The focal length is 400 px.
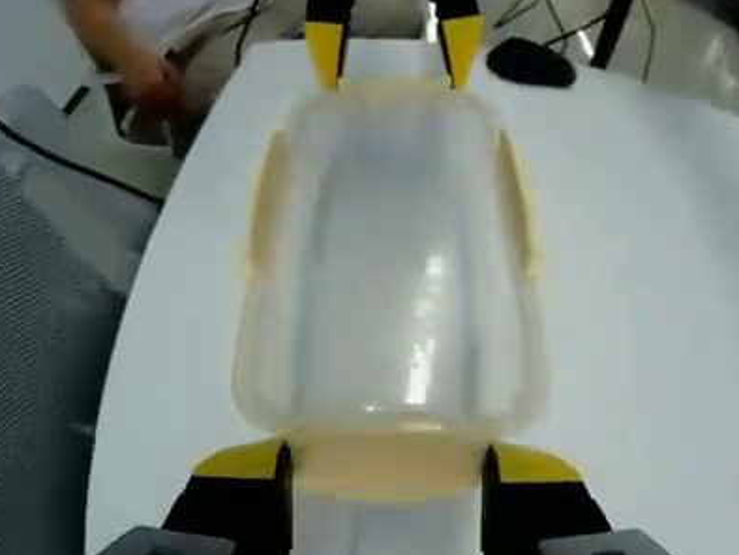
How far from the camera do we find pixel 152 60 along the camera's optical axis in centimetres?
48.2

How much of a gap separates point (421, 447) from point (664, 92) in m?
0.536

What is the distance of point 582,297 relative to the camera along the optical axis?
0.817 feet

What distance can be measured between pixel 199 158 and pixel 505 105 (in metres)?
0.291

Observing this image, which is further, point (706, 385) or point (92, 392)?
point (92, 392)

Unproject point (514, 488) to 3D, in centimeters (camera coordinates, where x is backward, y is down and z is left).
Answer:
(-7.8, 4.9, -3.3)

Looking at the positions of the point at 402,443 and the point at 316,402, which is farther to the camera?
the point at 316,402

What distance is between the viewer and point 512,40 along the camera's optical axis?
357mm

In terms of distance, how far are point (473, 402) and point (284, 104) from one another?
31.2 centimetres

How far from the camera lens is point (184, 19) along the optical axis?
592 millimetres

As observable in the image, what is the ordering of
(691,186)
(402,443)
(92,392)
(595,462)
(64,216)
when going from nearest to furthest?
1. (402,443)
2. (595,462)
3. (64,216)
4. (92,392)
5. (691,186)

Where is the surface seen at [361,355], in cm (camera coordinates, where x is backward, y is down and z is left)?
(-21.4, 4.2, 0.5)

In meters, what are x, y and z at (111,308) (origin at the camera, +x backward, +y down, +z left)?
(-0.268, 0.025, 0.205)

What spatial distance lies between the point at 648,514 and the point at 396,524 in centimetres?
16.6

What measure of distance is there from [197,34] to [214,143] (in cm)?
46.8

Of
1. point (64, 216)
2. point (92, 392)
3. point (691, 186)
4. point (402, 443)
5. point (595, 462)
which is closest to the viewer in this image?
point (402, 443)

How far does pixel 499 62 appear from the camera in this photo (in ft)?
1.189

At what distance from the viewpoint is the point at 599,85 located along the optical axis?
14.40 inches

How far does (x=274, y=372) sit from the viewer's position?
213 mm

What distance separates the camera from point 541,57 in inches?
13.78

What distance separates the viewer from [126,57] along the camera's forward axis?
1.541ft

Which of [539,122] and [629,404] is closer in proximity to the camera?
[629,404]

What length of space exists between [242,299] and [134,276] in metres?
0.113
